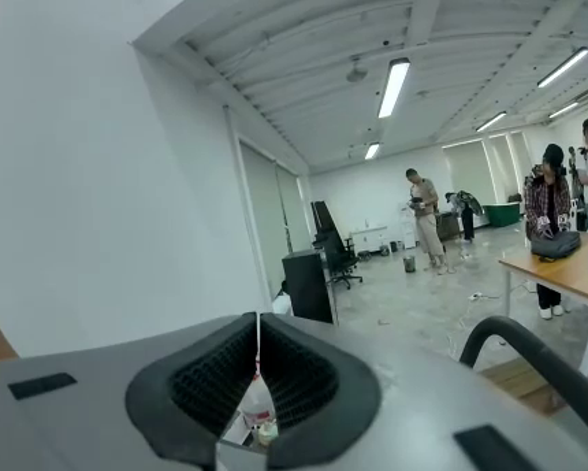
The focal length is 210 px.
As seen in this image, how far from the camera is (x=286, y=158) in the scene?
388.8cm

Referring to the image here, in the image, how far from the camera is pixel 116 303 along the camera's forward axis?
629mm

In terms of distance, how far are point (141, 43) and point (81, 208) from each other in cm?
109.2

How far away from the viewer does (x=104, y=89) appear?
0.57 meters

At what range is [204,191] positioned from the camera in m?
1.30

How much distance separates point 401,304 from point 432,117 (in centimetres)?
358.6

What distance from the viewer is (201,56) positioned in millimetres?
1216

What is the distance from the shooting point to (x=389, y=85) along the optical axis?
5.789ft

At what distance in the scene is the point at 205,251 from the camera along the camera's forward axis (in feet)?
4.06

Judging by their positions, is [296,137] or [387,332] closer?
[387,332]

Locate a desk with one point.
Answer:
[584, 262]

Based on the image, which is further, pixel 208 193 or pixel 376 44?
pixel 376 44

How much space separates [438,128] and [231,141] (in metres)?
4.95

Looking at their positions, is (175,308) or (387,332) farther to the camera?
(387,332)

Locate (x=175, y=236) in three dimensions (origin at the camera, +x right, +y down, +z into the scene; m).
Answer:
(-0.637, 0.015, 1.004)

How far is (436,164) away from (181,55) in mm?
5821

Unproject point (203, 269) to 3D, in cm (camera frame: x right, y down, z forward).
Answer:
(-55.1, 21.6, 118.5)

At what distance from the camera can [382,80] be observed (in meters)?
2.11
